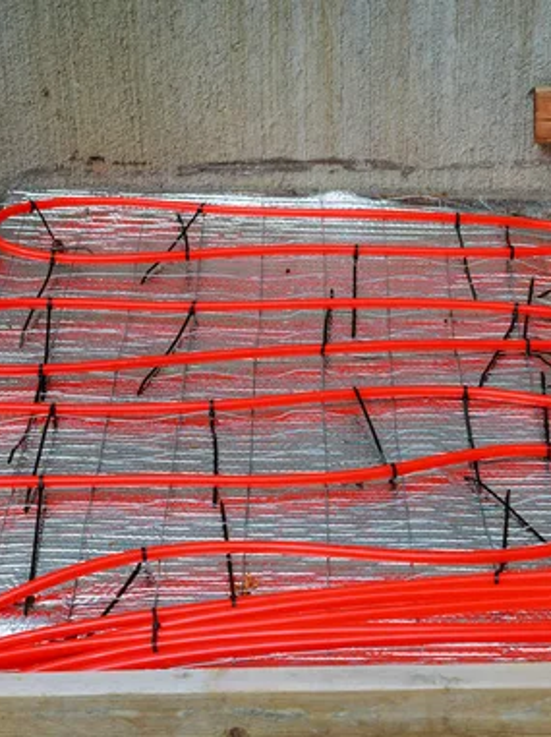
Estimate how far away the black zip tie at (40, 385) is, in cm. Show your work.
Opposite edges: (44, 363), (39, 403)
Actual size ~ 9.3 cm
Apparent size = sqrt((44 - 39)**2 + (403 - 363)**2) = 40 px
Focal length ~ 1330 px
Depth = focal length * actual size / apparent size = 1330 * 9.3 / 40 = 309.2 cm
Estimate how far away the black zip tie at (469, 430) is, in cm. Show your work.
Opposite edges: (464, 386), (478, 484)
Actual size ~ 22.2 cm
Apparent size = sqrt((478 - 464)**2 + (484 - 386)**2) = 99 px
Depth = focal length * actual size / apparent size = 1330 * 22.2 / 99 = 298.2 cm
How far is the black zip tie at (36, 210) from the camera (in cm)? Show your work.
Opposite edges: (33, 199), (59, 252)
Actual size ~ 16.6 cm
Apparent size = sqrt((59 - 33)**2 + (252 - 199)**2) = 59 px
Depth = focal length * actual size / apparent size = 1330 * 16.6 / 59 = 374.2 cm
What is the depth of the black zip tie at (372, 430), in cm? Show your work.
Opposite edges: (355, 387), (385, 464)
Actual size ~ 18.4 cm
Apparent size = sqrt((385 - 355)**2 + (464 - 387)**2) = 83 px
Depth = focal length * actual size / apparent size = 1330 * 18.4 / 83 = 294.8 cm
